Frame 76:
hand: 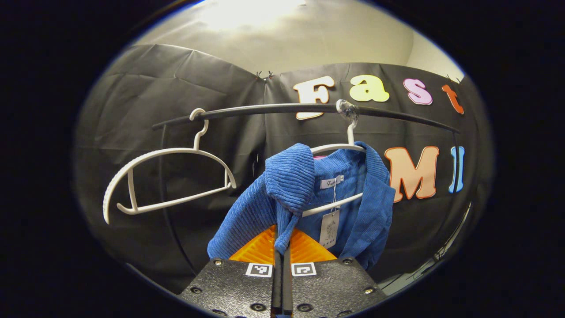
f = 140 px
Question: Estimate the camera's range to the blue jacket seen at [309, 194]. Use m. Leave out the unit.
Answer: 0.121

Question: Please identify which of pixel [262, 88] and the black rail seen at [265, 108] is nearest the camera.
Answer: black rail seen at [265, 108]

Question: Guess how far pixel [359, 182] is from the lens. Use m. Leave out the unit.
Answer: 0.219

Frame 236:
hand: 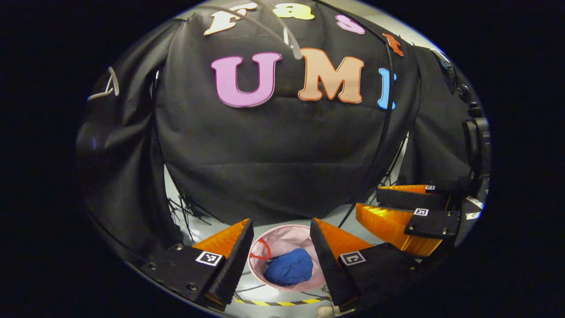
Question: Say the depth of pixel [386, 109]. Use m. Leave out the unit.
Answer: 0.566

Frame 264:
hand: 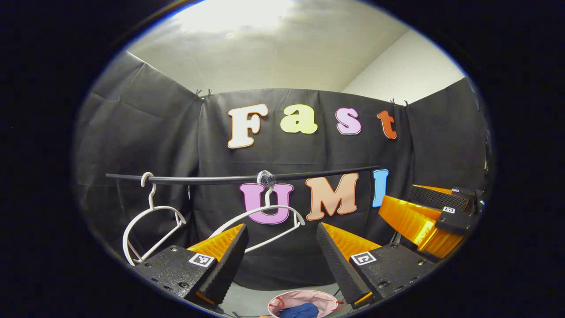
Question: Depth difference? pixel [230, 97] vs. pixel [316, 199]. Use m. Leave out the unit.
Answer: 0.164

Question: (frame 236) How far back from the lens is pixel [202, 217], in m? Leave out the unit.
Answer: 1.075

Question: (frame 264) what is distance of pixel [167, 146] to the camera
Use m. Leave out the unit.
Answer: 0.546

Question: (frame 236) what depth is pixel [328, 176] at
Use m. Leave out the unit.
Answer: 0.793

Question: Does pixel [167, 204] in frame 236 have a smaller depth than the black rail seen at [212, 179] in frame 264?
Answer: no

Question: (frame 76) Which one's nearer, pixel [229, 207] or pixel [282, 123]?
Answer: pixel [229, 207]

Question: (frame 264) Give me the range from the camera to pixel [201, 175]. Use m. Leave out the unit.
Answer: 0.752

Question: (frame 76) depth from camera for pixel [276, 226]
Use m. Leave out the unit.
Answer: 0.127

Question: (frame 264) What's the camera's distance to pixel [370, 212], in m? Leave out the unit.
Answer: 0.455

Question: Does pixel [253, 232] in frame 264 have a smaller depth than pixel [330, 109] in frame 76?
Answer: no

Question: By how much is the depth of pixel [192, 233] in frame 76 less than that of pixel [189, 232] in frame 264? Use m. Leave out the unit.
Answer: 0.149

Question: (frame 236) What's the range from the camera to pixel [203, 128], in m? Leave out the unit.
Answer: 0.531

